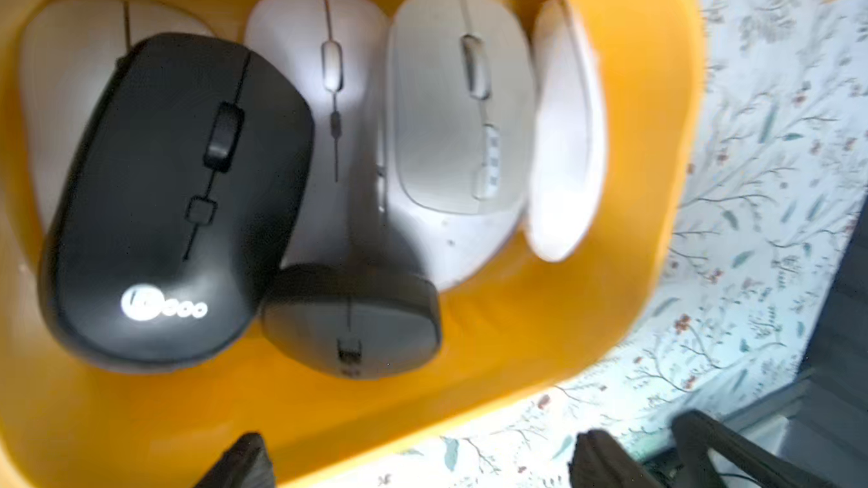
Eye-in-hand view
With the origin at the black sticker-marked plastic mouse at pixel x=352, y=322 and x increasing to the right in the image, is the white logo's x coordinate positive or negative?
negative
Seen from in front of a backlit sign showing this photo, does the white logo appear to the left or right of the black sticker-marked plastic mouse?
left
